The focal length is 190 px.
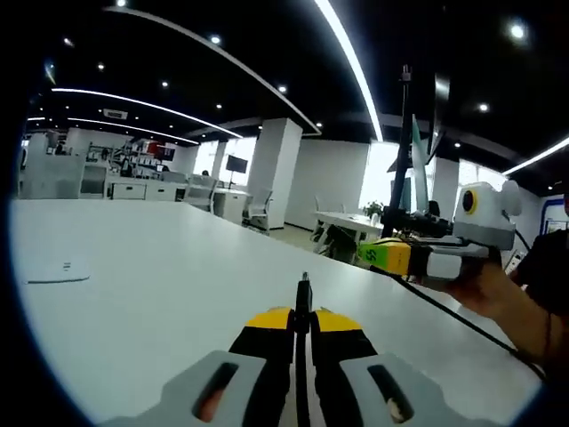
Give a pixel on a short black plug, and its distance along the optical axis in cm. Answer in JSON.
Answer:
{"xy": [304, 286], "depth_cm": 12.9}

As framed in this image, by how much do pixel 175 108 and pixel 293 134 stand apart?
356.3 centimetres

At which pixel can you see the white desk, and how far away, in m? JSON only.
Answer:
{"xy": [178, 267], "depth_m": 0.229}

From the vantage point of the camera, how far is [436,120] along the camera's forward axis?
2441 millimetres

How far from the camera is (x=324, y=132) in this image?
4843 mm

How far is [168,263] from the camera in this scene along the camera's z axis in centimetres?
22.7

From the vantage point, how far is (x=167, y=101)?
3.362 metres

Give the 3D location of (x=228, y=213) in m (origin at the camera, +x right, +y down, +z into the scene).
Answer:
(-1.070, -0.065, 2.656)

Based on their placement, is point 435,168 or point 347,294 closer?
point 347,294

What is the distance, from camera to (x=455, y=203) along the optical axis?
10.490 ft

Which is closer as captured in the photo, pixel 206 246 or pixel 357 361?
pixel 357 361

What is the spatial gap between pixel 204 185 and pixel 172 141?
524.2 cm

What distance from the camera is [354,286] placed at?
0.302m

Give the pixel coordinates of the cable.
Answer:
[466,322]

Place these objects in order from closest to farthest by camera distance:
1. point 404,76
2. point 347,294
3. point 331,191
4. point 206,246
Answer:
1. point 347,294
2. point 206,246
3. point 404,76
4. point 331,191

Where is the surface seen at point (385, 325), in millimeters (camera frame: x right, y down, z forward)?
(108, 135, 192)

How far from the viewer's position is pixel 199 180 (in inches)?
82.40

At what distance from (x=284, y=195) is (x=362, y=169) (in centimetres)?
204.3

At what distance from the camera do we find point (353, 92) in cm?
275.5

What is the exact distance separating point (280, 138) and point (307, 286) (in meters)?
4.131
